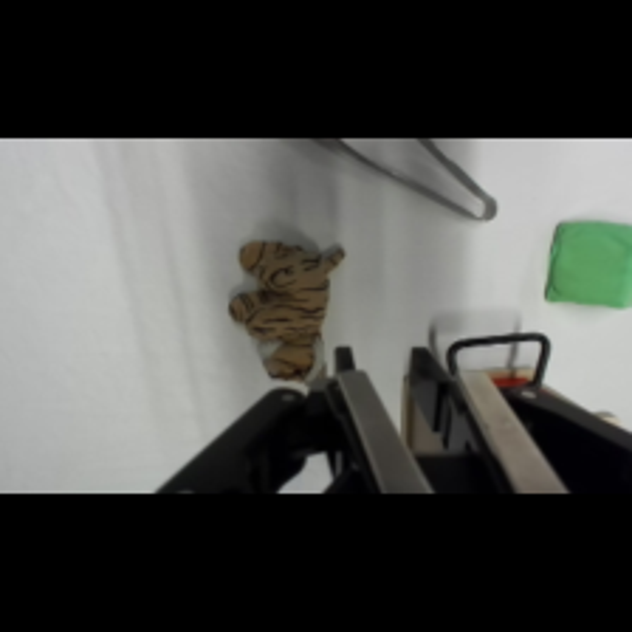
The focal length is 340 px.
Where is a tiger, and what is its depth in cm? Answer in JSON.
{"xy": [292, 303], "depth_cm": 30.0}
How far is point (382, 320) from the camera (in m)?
0.358
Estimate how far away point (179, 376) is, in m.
0.357
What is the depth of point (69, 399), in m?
0.354
